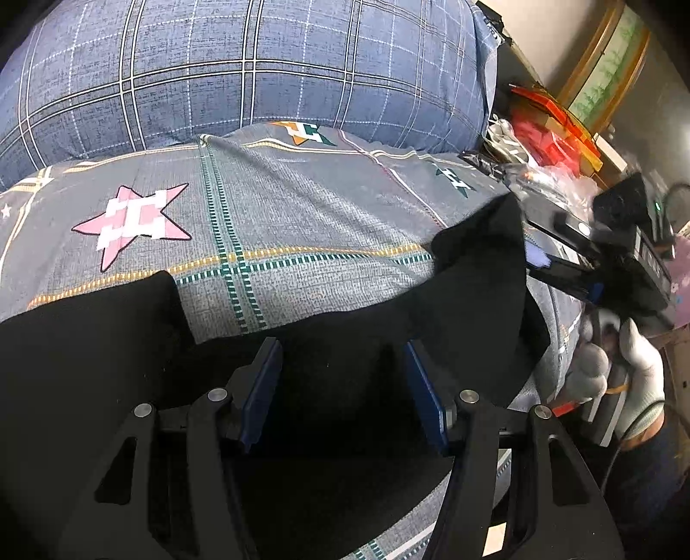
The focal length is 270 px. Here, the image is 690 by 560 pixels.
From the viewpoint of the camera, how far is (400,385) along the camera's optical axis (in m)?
0.13

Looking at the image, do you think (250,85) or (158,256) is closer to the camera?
(158,256)

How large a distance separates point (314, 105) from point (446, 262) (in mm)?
304

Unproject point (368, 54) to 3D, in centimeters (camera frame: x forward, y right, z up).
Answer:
(30.5, 4.1, 36.3)

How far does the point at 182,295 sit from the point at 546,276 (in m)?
0.27

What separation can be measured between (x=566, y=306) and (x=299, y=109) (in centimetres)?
52.7

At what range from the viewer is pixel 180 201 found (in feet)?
0.56

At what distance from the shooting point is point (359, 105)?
0.37 meters

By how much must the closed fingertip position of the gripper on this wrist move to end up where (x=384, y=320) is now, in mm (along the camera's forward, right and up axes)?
(20, 24, 13)

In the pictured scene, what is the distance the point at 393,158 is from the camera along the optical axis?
35.3 cm

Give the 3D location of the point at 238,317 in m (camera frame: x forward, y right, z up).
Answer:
(0.134, -0.055, -0.019)

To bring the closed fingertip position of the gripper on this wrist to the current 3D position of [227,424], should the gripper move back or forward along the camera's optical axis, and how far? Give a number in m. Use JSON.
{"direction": "back", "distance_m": 0.068}

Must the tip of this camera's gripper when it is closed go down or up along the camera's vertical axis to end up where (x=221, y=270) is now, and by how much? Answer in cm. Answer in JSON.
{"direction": "up", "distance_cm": 4.2}

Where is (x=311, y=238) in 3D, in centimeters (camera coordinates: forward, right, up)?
(18.8, -2.2, 3.1)

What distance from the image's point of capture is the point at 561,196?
458 millimetres

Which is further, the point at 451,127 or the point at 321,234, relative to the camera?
the point at 451,127

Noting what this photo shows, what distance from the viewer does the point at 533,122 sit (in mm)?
518

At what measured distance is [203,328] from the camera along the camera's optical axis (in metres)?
0.12

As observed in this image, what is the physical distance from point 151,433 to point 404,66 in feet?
1.78

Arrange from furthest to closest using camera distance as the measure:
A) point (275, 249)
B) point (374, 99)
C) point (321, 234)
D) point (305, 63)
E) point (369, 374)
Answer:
point (374, 99) → point (305, 63) → point (321, 234) → point (275, 249) → point (369, 374)

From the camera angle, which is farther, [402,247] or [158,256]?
[402,247]

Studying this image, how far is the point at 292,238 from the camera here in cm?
18.3

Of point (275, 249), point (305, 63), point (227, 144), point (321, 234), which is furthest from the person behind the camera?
point (305, 63)

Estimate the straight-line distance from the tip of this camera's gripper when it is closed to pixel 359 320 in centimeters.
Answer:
2.3

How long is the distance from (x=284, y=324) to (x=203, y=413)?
8.2cm

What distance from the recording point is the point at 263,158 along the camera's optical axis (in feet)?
0.75

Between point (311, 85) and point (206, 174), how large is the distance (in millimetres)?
224
